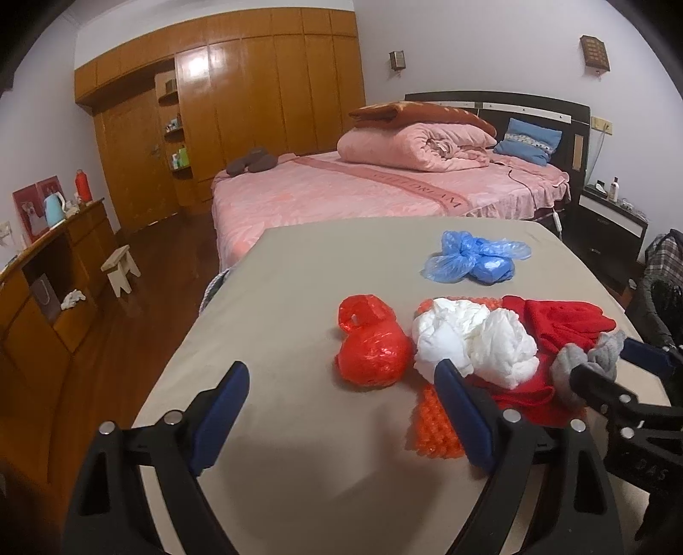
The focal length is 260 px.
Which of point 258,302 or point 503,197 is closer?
point 258,302

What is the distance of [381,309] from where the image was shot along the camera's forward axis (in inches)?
7.96

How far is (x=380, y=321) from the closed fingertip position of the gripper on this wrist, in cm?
7.1

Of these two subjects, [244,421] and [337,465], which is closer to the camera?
[337,465]

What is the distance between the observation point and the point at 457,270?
279 millimetres

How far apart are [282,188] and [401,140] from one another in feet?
1.761

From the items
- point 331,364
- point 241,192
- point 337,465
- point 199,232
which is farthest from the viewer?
point 199,232

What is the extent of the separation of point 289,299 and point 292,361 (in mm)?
91

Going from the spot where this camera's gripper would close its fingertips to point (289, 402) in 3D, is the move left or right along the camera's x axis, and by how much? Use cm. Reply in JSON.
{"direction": "left", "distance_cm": 4.0}

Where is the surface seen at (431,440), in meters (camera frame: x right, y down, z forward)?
(0.056, 0.092, 0.136)

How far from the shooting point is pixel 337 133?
9.615 feet

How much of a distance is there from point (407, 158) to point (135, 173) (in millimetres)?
3351

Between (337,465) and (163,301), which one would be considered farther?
(163,301)

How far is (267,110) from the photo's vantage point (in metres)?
2.405

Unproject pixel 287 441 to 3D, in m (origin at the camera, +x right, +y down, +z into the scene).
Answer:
(-0.038, 0.105, 0.159)

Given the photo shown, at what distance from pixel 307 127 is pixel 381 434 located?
3.347m

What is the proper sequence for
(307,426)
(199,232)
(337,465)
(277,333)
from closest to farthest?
(337,465)
(307,426)
(277,333)
(199,232)

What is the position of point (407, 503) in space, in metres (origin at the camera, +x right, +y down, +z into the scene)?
(0.040, 0.127, 0.114)

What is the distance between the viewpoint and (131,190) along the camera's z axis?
2402mm

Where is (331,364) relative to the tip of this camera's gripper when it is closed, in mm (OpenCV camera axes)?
(-8, 27, 82)

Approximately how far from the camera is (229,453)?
0.149 m

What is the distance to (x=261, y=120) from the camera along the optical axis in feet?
7.983

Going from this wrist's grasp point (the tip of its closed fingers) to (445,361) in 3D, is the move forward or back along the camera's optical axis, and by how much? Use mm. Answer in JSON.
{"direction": "back", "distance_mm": 24}

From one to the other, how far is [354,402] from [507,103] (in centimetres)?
226.7

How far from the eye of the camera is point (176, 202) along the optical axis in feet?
9.196

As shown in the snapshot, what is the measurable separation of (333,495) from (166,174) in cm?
367.3

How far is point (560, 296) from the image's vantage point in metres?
0.242
